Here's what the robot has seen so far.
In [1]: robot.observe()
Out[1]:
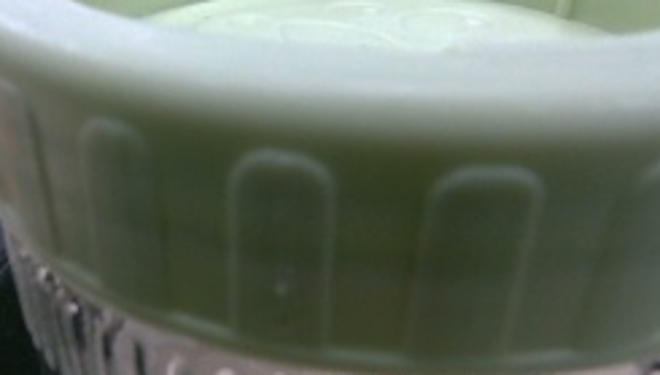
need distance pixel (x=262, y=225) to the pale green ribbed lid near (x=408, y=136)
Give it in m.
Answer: 0.013m
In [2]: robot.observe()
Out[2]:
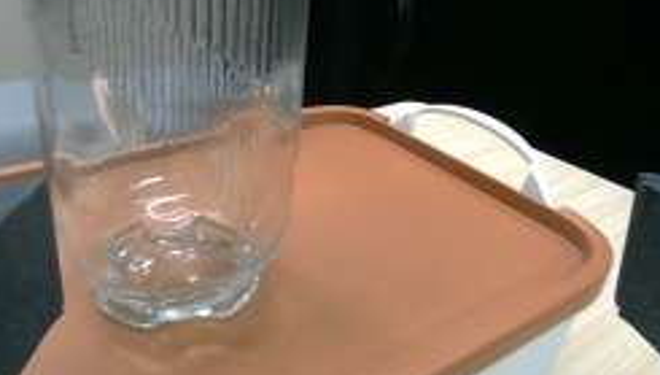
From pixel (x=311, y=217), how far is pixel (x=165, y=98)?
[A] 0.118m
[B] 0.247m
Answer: [A] 0.118m
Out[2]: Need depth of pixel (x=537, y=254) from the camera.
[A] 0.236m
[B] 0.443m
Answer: [A] 0.236m
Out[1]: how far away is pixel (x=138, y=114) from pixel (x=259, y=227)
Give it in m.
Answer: 0.013m
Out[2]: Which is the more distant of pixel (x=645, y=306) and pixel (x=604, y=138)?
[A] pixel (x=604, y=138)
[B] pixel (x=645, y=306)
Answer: [A] pixel (x=604, y=138)
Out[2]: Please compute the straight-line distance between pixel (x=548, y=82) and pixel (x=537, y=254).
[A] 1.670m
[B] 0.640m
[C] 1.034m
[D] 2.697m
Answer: [C] 1.034m
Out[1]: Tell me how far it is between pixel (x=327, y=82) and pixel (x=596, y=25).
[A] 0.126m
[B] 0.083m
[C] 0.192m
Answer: [B] 0.083m
